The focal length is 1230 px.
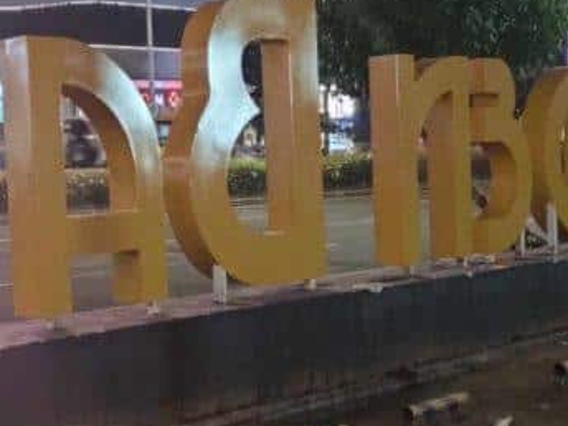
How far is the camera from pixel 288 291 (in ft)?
33.2

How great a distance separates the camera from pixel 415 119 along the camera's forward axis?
35.3 ft

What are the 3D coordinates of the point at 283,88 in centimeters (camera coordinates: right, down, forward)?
(-2, -96, 961)

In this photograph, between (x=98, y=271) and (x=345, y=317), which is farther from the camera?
(x=98, y=271)

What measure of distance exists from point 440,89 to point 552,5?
103 feet

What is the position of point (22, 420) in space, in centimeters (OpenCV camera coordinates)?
(-165, 131, 762)

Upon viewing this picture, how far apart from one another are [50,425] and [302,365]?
249 centimetres

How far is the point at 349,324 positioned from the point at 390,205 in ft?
4.30

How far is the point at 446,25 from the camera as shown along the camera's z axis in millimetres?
39488

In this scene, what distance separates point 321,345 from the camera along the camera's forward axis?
387 inches

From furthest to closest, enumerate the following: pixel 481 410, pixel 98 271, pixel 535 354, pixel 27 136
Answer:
pixel 98 271, pixel 535 354, pixel 481 410, pixel 27 136

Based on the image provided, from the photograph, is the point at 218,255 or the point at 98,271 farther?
the point at 98,271

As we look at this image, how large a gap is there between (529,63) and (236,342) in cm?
3391

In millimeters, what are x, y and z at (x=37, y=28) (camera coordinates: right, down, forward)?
(-10143, -7579, 50197)

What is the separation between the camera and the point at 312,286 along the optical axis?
10.3m

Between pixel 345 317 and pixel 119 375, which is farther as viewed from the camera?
pixel 345 317

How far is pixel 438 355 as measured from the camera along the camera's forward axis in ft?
36.2

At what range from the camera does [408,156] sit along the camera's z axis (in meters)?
10.8

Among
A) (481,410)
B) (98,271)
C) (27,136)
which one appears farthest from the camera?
(98,271)

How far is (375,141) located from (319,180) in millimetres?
1046

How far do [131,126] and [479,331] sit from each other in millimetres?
4578

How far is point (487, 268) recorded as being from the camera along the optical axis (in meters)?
11.9

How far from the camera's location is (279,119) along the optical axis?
954cm
